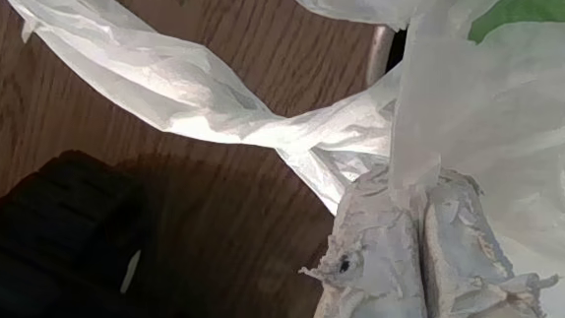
Next, the distance between point 284,5 and point 249,172.
1. 2.9 inches 2. 5.2 inches
2
At what distance from the camera does point 129,273 appear?
1. 19.4 inches 2. 38.4 inches
1
Give the depth of point 284,5 relative to the camera.
1. 30.6 inches 2. 18.7 inches
2
